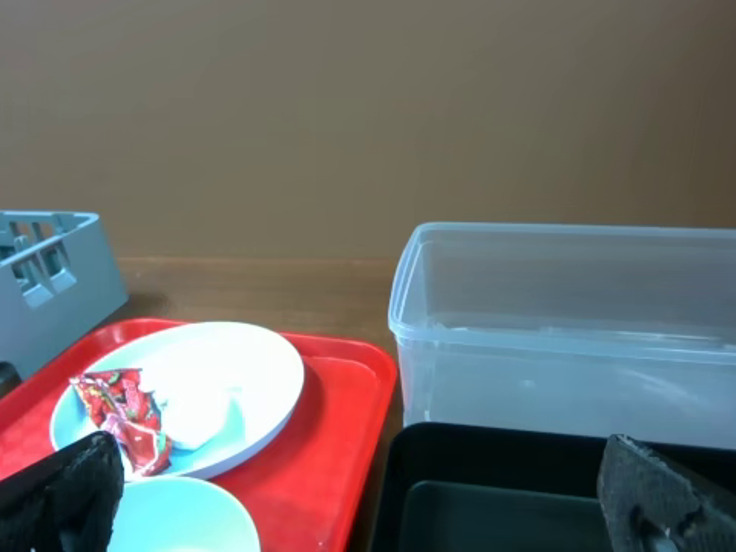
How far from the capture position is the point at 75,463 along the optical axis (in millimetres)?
79

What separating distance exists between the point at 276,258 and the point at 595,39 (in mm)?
438

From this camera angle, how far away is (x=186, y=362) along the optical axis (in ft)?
1.435

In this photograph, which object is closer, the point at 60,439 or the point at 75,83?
the point at 60,439

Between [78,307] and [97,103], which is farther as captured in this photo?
[97,103]

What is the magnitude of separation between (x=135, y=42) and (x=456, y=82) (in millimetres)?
366

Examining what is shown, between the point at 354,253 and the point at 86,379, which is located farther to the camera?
the point at 354,253

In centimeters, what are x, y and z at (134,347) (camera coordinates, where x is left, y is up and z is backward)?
(20.6, -6.3, -43.3)

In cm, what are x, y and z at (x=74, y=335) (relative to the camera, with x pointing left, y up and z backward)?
(29.3, -5.9, -49.0)

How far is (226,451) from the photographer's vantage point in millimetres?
342

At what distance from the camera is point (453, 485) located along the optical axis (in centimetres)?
31.3

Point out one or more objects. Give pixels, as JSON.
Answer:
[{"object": "tub", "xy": [624, 331]}]

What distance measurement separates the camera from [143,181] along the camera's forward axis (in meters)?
0.639

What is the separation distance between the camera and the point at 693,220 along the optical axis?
1.844 feet

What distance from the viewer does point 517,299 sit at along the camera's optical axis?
45.6 centimetres

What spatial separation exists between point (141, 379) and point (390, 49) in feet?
1.344

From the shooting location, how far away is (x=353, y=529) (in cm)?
28.8

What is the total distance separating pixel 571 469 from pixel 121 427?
29.9cm
